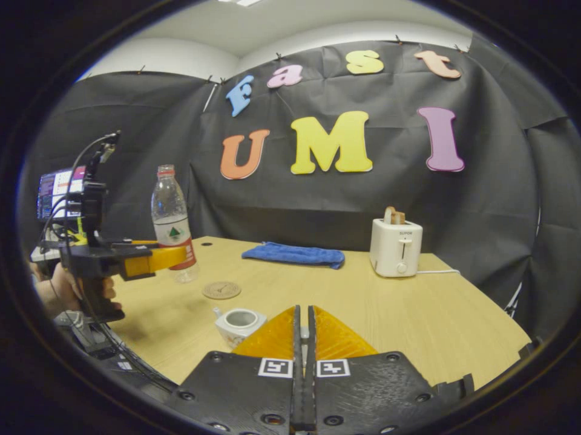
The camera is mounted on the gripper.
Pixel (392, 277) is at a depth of 46 cm.
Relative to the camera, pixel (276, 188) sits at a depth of 86 cm.
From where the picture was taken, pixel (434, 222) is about 57 cm away.
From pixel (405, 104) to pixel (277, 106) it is 64 cm.
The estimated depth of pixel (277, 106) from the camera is 88 cm.
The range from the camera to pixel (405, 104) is 55 cm.
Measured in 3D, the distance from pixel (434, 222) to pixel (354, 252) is 35 cm.
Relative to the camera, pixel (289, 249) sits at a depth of 71 cm.
